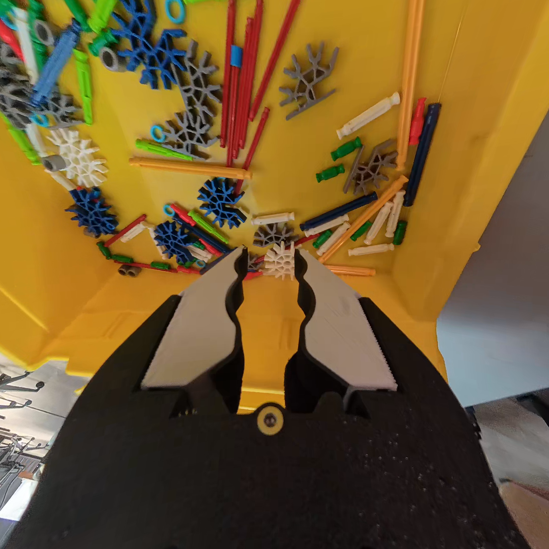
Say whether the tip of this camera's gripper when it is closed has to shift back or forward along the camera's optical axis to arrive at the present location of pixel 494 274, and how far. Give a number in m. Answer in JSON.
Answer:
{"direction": "forward", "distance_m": 0.033}

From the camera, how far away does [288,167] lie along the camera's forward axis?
15.0 centimetres

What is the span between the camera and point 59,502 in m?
0.043

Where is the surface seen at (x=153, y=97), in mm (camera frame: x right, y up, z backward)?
(-71, 104, -136)

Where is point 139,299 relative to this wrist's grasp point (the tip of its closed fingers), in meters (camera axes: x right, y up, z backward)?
(-0.120, -0.037, -0.053)

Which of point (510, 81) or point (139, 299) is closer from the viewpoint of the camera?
point (510, 81)

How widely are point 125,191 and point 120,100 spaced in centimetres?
6.0

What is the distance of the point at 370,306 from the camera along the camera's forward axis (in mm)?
91

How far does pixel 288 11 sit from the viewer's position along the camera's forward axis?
0.345ft

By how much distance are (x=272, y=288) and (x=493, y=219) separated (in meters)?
0.165

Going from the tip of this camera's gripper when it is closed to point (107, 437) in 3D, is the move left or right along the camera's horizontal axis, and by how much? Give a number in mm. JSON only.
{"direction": "left", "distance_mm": 38}

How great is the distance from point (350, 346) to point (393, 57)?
0.139 meters

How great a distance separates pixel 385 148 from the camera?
13.7 centimetres

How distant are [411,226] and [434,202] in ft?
0.094

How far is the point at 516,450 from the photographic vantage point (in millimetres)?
1964

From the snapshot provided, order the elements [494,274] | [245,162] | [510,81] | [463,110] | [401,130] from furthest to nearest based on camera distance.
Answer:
1. [494,274]
2. [245,162]
3. [401,130]
4. [463,110]
5. [510,81]

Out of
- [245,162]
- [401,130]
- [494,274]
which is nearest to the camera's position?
[401,130]

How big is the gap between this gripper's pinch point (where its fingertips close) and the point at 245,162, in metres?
0.061

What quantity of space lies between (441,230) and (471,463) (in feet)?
0.361

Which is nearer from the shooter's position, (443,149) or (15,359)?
(443,149)

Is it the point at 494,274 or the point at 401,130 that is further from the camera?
the point at 494,274

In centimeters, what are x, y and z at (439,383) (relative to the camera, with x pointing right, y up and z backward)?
(4.6, -3.0, -6.4)

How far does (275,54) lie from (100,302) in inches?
8.92

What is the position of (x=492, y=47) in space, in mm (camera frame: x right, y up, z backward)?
(84, 87, -88)

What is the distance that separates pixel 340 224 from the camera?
17.0 cm

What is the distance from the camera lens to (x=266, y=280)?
0.678 feet

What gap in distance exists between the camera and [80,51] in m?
0.124
